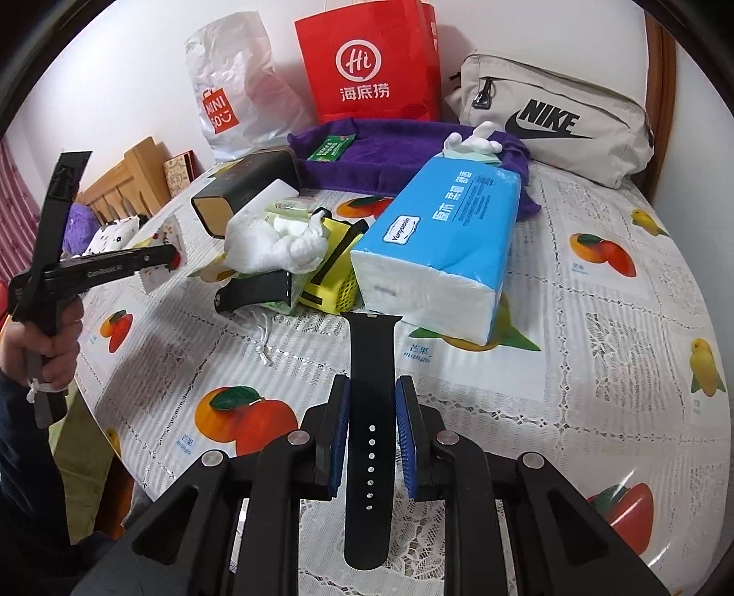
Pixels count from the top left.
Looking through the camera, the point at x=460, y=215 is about 0.164 m away.
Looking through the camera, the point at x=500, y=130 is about 0.344 m away.
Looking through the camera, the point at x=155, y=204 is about 0.778 m away.
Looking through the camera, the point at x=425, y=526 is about 0.110 m away.
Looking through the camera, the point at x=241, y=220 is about 0.201 m away.
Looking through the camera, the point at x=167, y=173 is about 0.731 m away.
